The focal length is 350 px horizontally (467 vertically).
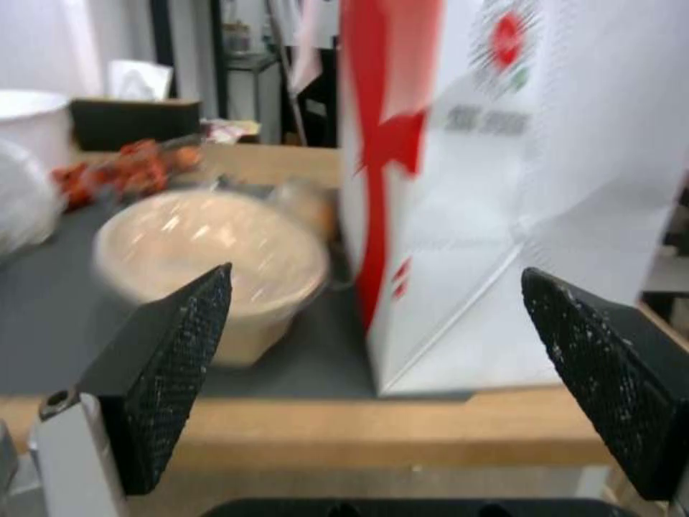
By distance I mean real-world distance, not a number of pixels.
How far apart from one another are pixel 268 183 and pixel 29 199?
336 millimetres

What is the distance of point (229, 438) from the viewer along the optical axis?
0.232 metres

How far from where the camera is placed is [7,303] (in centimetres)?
33.5

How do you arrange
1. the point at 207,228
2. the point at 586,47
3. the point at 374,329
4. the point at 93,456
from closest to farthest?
1. the point at 93,456
2. the point at 586,47
3. the point at 374,329
4. the point at 207,228

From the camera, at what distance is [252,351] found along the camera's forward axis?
0.267m

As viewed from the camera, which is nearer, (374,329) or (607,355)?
(607,355)

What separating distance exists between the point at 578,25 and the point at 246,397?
10.66 inches

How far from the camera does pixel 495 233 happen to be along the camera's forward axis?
21.4 centimetres

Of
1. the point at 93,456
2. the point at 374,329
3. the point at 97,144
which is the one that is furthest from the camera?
the point at 97,144

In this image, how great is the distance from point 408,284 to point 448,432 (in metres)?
0.083

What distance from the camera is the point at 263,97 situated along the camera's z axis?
2133 mm

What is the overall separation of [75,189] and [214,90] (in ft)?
3.330

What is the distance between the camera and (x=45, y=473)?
60mm

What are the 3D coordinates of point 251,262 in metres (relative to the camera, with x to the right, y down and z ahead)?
(-0.095, 0.004, 0.354)

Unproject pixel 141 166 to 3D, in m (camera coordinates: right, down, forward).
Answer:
(-0.327, -0.108, 0.552)

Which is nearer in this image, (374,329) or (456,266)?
(456,266)

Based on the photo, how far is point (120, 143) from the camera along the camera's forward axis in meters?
0.704

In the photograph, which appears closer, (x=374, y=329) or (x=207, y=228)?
(x=374, y=329)

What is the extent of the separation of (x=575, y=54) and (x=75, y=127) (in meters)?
0.835

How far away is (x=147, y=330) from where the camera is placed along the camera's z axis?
0.283 ft

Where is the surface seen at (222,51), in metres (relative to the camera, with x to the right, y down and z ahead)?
(-0.484, -0.612, 1.369)

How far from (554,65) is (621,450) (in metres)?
0.163

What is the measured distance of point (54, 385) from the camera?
0.264 m
